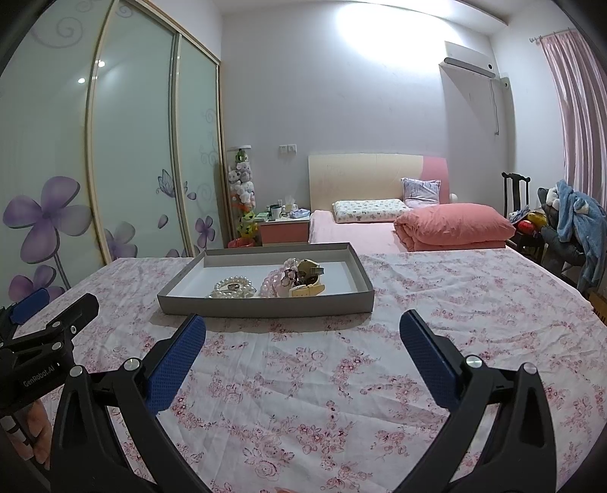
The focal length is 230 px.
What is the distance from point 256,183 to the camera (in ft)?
7.485

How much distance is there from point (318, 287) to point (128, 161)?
127.6 centimetres

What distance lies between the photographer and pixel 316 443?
13.7cm

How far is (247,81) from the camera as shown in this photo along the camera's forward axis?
1.944m

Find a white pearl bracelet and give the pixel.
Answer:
[232, 287]

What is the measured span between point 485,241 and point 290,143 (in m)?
1.878

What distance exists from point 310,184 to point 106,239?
180.0 cm

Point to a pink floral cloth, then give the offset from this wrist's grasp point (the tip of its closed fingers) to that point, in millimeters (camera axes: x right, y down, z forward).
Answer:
[436,303], offset (197, 49, 172)

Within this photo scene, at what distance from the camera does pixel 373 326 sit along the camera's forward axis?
276 mm

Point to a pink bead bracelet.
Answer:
(274,282)

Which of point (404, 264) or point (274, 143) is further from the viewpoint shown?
point (274, 143)

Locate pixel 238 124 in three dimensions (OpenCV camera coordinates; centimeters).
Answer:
(-66.3, -124.0, 210.2)

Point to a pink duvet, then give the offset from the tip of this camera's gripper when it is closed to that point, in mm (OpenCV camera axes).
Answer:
(451, 227), offset (779, -134, 924)

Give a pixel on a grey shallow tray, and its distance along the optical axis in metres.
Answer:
(265,305), 0.299 metres

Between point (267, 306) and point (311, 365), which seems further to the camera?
point (267, 306)

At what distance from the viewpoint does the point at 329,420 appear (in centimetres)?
15.7

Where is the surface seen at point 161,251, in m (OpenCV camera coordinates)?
(-0.908, 0.032, 1.308)

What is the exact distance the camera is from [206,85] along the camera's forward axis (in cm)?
170.2

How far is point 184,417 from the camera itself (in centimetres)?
15.3

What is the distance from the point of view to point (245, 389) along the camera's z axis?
0.636 ft

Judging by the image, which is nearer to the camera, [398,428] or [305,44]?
[398,428]
